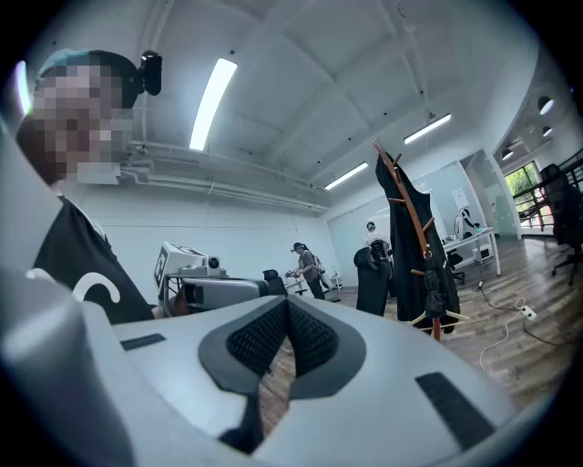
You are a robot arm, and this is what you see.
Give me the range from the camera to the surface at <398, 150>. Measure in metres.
It's roughly 3.01m from the lens.

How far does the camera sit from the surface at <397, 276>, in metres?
About 0.63m.

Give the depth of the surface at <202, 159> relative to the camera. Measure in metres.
About 2.29m from the camera.

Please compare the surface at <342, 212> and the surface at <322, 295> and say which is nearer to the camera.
The surface at <322, 295> is nearer.

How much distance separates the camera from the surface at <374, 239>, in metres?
Maybe 2.73m.

